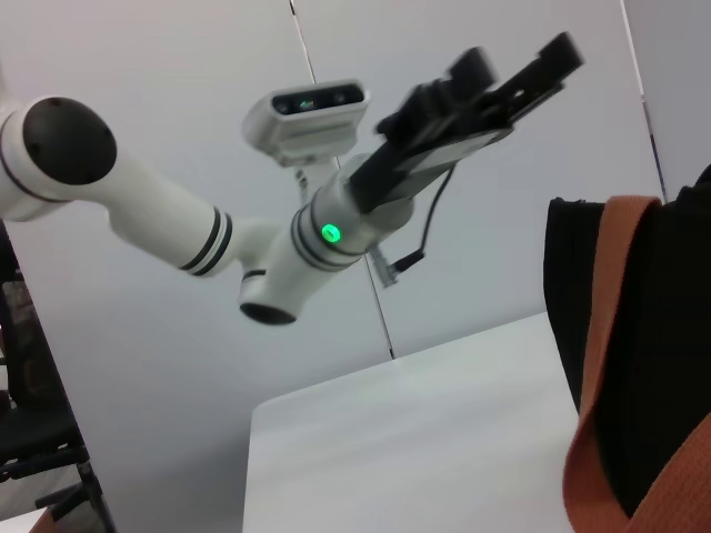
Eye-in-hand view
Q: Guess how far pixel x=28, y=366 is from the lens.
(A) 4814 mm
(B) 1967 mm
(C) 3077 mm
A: (B)
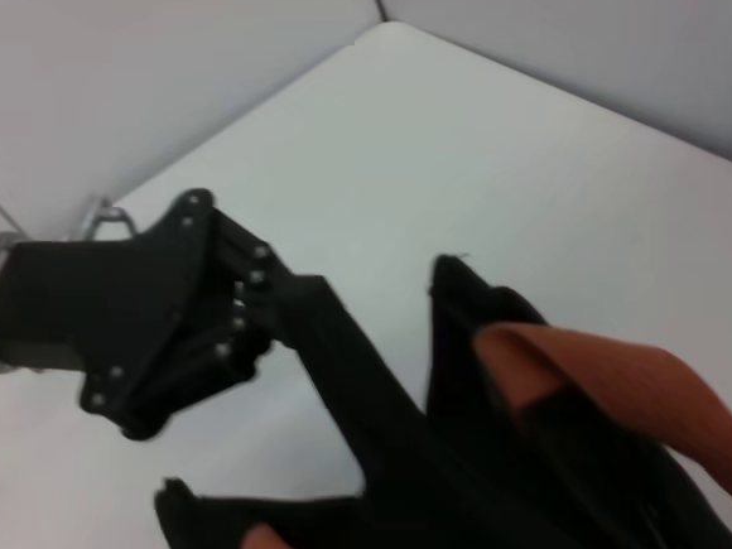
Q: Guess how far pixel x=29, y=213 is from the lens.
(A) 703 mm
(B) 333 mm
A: (A)
